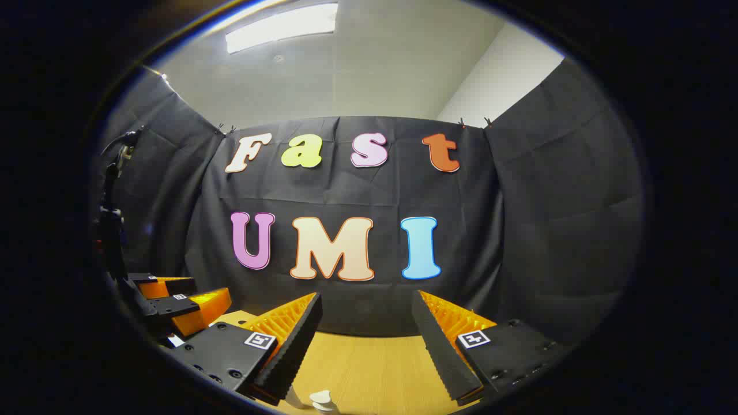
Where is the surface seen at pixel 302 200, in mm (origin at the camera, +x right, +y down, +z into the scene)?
(-328, -69, 850)

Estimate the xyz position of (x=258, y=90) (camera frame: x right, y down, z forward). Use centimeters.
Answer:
(-167.8, -208.8, 175.5)

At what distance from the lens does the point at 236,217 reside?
80.0 cm

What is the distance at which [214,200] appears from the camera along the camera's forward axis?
0.824 metres

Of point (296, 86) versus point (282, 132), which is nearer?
point (282, 132)

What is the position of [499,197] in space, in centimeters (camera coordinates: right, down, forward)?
(76.4, -10.0, 89.9)

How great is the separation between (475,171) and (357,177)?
703mm

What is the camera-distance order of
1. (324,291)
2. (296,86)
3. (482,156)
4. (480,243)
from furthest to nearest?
(296,86) → (482,156) → (480,243) → (324,291)

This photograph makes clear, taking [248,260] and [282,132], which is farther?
[282,132]

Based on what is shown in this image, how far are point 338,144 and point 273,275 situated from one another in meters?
0.865

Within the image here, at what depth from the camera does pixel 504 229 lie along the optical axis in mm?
834

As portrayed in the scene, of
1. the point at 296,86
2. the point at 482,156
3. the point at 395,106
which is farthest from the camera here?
the point at 395,106

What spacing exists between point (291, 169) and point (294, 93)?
216.0cm

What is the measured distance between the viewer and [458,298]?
0.741 metres

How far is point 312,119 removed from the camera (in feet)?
3.500

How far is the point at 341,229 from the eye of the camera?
0.815 meters

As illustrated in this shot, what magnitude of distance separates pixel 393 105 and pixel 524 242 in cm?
275.9

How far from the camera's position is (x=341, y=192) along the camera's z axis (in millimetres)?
883

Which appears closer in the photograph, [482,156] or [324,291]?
[324,291]

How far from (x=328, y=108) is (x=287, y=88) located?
31.02 inches

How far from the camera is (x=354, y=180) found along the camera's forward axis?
0.915 m

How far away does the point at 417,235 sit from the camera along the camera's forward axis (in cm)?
81.7

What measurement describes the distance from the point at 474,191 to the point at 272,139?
4.283 ft
